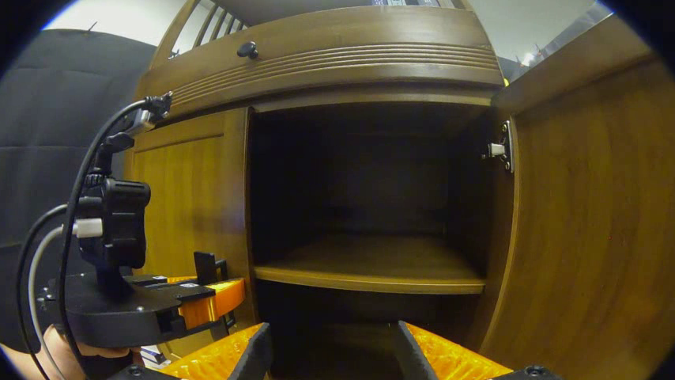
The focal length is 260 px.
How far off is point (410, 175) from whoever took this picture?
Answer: 501 millimeters.
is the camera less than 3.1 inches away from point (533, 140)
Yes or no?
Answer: No.
